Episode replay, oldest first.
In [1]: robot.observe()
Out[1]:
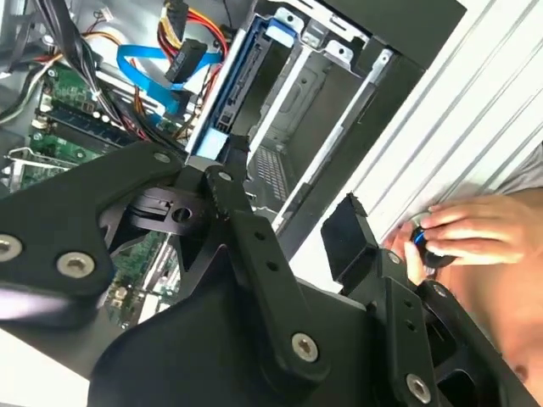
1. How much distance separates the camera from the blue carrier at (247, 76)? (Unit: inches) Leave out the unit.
8.2
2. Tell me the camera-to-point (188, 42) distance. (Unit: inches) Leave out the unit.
6.5
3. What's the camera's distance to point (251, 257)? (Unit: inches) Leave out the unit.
3.0
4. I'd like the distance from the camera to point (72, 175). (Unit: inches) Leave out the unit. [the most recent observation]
3.1
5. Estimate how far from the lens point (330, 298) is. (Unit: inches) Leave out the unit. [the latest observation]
3.5
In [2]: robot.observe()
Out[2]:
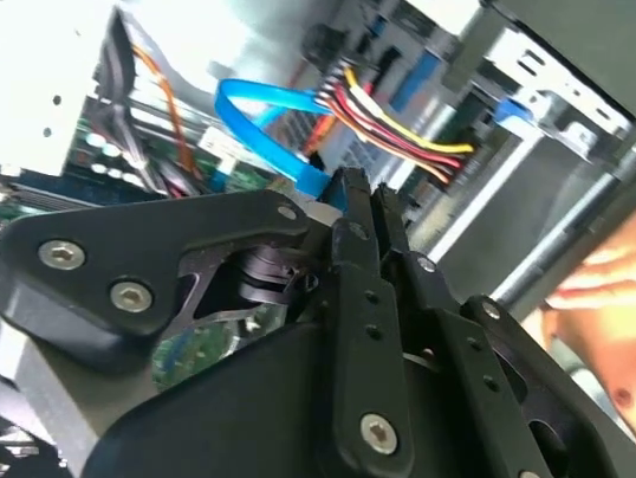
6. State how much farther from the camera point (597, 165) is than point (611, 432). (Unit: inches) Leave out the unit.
4.0
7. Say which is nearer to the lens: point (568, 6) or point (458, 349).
point (458, 349)
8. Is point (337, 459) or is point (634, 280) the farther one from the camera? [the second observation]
point (634, 280)
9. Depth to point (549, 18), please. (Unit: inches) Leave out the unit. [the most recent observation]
5.4
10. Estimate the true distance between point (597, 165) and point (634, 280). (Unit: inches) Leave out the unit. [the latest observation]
12.5
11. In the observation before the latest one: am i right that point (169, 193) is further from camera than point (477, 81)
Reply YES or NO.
NO.
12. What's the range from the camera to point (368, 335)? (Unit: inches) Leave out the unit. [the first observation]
3.2
